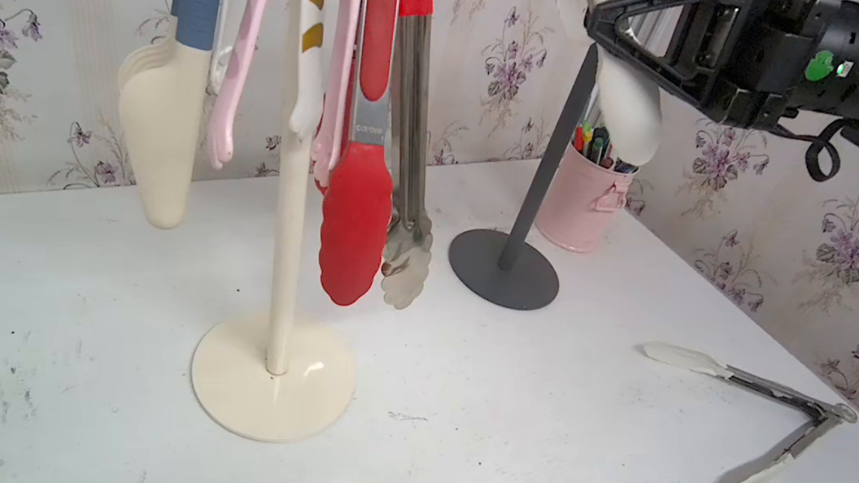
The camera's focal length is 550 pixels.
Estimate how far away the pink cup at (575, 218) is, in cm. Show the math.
Actual size ≈ 10.8 cm
Opposite edges: (561, 247), (600, 167)
Apparent size = √((600 - 561)² + (247 - 167)²) = 89 px
Distance from the camera = focal length × actual size / apparent size = 550 × 10.8 / 89 = 66.7 cm
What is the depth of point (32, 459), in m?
0.377
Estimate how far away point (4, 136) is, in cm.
53.9
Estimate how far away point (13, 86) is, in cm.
51.9
